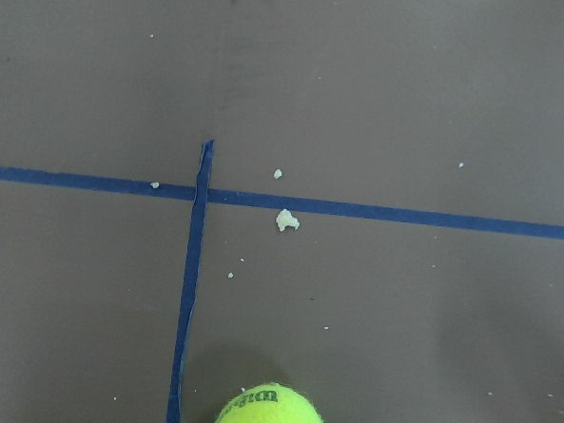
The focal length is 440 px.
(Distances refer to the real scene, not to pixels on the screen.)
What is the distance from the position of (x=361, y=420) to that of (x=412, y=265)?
4.44 inches

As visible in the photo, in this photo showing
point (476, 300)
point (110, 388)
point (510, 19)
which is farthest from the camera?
point (510, 19)

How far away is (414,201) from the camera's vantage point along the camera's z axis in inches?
12.65

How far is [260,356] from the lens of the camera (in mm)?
303

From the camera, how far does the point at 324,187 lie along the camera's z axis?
31.8cm

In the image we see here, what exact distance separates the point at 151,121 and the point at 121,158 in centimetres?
3.4

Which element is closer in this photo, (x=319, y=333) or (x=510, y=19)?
(x=319, y=333)

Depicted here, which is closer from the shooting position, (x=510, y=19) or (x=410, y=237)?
(x=410, y=237)

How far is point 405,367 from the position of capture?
30.9 centimetres

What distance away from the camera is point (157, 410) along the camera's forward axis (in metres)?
0.29

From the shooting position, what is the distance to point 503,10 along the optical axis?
34.2cm

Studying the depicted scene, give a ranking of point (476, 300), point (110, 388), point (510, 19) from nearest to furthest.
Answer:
point (110, 388), point (476, 300), point (510, 19)

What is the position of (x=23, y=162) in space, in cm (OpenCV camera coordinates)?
(-17.7, -3.4, 30.5)

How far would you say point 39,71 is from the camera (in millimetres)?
312

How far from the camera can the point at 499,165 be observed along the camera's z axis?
32.9 centimetres

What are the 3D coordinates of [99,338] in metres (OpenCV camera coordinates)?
(-0.122, 0.085, 0.297)

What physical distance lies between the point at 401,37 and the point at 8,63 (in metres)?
0.28

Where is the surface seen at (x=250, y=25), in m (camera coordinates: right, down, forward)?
(-0.023, -0.137, 0.326)

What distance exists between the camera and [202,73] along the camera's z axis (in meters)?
0.32

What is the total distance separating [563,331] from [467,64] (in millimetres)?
211

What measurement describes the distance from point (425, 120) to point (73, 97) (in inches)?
10.00

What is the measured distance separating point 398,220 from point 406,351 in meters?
0.09
